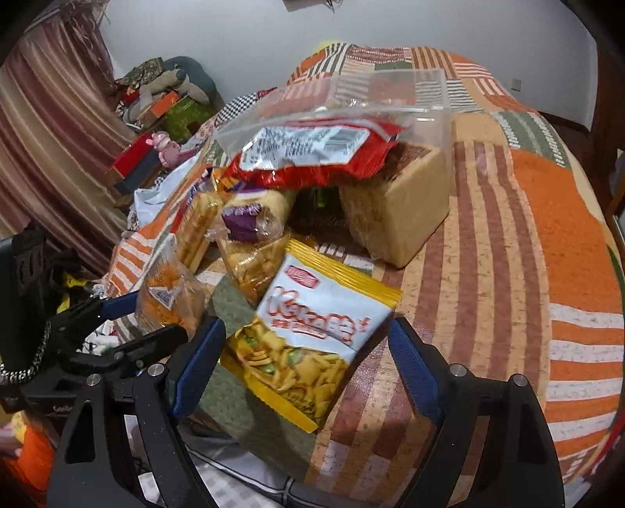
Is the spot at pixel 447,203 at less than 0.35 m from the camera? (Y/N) Y
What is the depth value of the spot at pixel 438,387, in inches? That's 2.4 in.
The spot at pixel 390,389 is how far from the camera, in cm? Somewhere near 10.0 cm.
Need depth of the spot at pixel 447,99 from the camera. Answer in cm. Its depth is about 12.7 cm.
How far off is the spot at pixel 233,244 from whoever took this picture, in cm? Roughly 14.8 cm from the viewpoint.
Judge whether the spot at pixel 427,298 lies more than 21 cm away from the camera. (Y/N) N
